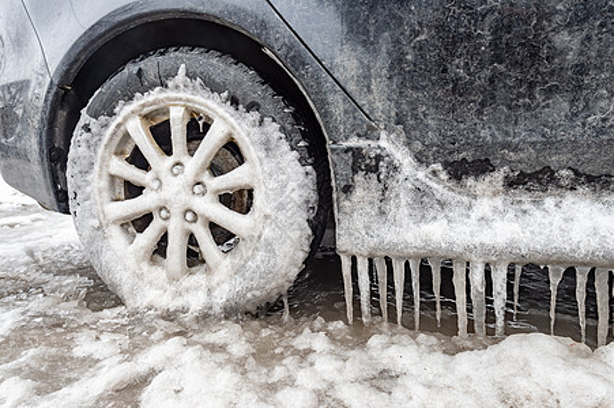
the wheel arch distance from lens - 1.7 meters
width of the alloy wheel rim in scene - 0.4 meters
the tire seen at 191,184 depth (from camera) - 1.6 meters
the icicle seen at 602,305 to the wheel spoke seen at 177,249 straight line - 1.0 meters
